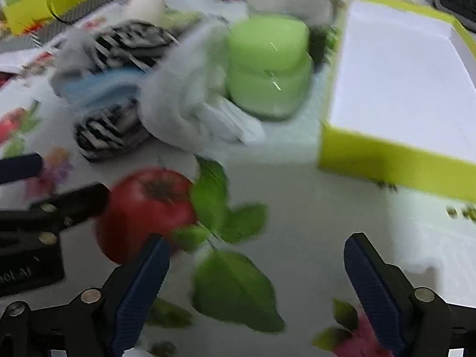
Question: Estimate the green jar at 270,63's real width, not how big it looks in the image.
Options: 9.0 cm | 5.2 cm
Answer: 5.2 cm

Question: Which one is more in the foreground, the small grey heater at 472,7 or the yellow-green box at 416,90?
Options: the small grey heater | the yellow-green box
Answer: the yellow-green box

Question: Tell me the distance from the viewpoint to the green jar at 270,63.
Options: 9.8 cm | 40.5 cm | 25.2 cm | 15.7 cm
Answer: 15.7 cm

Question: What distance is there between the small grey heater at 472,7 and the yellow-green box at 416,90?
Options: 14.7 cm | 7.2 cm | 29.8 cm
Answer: 29.8 cm

